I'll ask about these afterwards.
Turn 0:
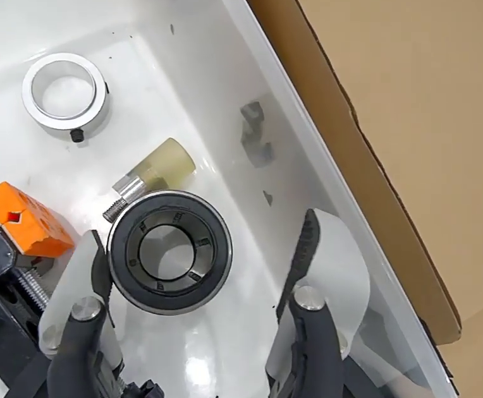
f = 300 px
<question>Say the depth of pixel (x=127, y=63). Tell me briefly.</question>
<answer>Close to 0.197 metres.</answer>
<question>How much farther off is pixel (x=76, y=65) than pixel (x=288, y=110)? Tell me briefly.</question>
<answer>Pixel (x=76, y=65) is 0.069 metres farther back.</answer>
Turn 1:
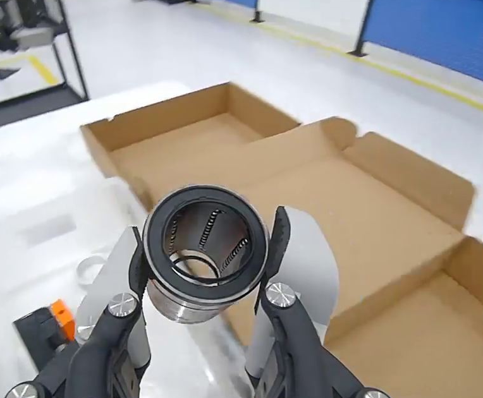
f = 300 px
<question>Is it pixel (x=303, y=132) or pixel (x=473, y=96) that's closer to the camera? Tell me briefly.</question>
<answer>That would be pixel (x=303, y=132).</answer>
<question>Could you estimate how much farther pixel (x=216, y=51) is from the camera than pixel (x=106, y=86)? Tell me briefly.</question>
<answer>That's about 0.549 metres.</answer>
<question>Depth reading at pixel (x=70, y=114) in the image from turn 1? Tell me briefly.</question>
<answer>That's 0.666 metres.</answer>
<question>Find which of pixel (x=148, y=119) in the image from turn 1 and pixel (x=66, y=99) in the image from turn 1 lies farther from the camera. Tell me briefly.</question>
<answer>Probably pixel (x=66, y=99) in the image from turn 1.</answer>
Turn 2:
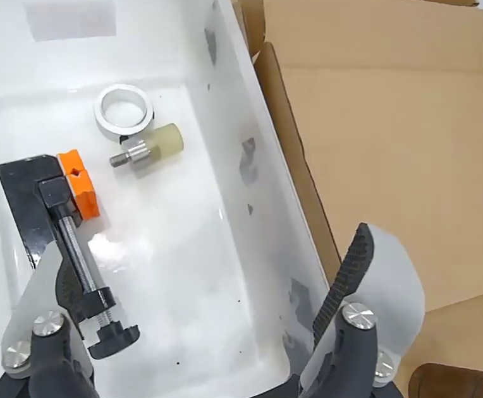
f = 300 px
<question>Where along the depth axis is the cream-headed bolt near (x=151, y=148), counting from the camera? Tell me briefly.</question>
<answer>The cream-headed bolt near (x=151, y=148) sits about 0.241 metres away.</answer>
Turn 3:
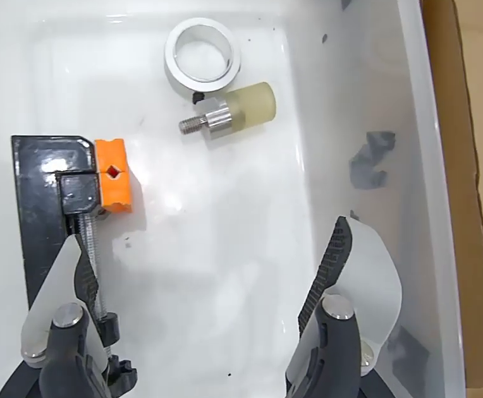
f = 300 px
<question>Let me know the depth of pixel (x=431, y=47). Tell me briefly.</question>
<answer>I'd say 0.142 metres.</answer>
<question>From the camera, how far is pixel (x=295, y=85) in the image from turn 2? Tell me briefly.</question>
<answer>Looks like 0.253 metres.</answer>
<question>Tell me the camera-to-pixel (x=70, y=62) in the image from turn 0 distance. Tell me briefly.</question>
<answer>It's 0.180 metres away.</answer>
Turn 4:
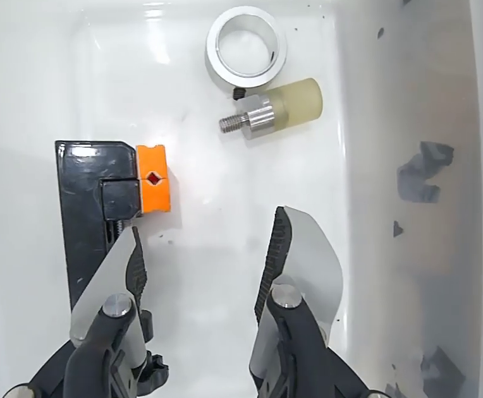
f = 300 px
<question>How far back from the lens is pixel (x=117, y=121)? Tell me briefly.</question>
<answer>I'd estimate 0.187 metres.</answer>
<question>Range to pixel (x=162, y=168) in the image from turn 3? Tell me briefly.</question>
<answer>Depth: 0.192 metres.</answer>
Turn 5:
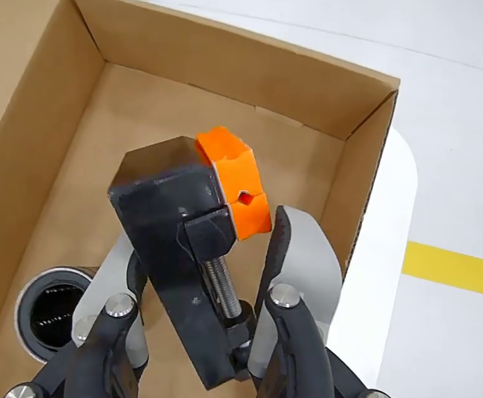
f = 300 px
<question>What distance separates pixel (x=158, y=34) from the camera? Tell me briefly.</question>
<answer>It's roughly 0.199 metres from the lens.</answer>
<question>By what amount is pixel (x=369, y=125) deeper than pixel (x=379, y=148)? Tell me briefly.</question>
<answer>0.033 metres more distance.</answer>
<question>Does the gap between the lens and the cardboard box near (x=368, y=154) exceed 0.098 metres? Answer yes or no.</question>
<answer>Yes.</answer>
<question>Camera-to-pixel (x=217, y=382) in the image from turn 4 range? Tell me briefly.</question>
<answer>Depth: 0.184 metres.</answer>
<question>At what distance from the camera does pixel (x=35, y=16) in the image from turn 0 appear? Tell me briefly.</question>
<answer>0.186 metres, roughly.</answer>
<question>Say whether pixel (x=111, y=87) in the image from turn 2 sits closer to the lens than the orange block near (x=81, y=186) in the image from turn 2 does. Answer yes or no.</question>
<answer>No.</answer>
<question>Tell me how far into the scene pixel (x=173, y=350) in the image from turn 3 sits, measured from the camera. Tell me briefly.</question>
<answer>Close to 0.177 metres.</answer>
